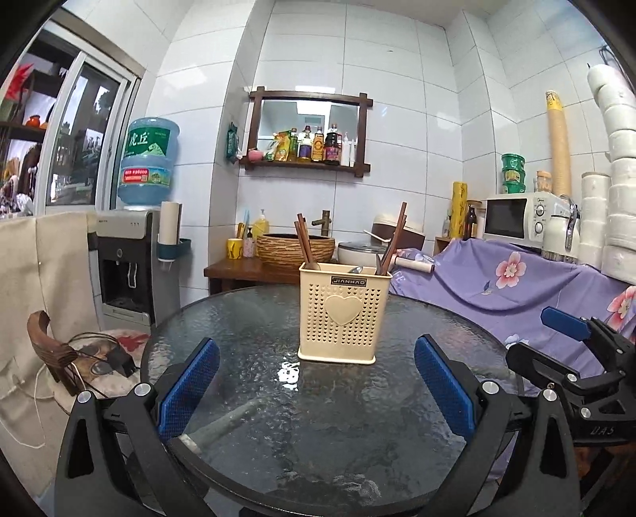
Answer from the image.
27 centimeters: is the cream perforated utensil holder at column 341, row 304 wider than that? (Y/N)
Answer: N
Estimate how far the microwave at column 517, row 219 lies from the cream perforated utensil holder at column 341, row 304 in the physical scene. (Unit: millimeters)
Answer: 1038 millimeters
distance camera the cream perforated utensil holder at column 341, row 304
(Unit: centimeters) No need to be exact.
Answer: 37 centimeters
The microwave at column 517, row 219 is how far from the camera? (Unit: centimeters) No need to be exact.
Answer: 83 centimeters
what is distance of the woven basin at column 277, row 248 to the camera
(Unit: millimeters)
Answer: 1052 millimeters
